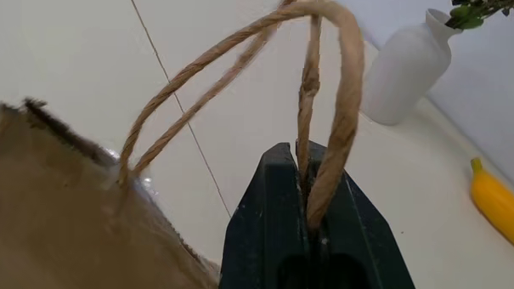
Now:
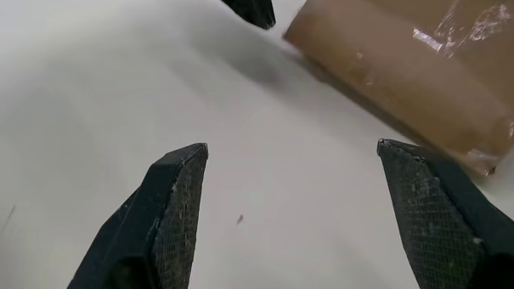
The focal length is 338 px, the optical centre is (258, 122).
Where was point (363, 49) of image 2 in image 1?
out of view
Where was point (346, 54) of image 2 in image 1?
out of view
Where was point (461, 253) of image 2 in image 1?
on the gripper
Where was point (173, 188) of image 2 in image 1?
on the gripper
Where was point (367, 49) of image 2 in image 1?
out of view
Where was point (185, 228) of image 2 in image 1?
on the gripper
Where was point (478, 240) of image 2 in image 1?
on the gripper
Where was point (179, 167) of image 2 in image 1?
on the gripper
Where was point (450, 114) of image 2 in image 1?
out of view
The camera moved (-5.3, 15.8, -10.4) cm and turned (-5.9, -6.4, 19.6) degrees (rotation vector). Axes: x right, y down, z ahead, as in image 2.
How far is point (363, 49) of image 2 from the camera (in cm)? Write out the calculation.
Same point in image 1: out of view, so can't triangulate
Depth by eye ≈ 28.6 cm
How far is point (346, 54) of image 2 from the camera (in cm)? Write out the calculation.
Same point in image 1: out of view, so can't triangulate
Depth by eye ≈ 29.6 cm
